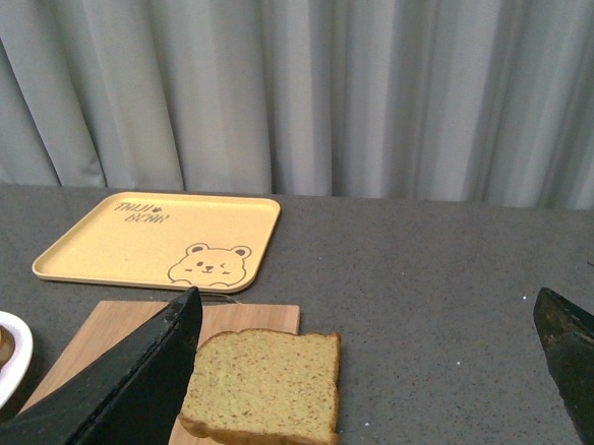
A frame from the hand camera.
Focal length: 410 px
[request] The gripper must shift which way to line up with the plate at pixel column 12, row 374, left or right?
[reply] left
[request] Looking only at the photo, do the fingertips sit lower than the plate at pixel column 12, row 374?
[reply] no
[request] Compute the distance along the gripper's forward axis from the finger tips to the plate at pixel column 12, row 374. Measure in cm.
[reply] 17.6 cm
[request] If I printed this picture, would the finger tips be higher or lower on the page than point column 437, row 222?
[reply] lower
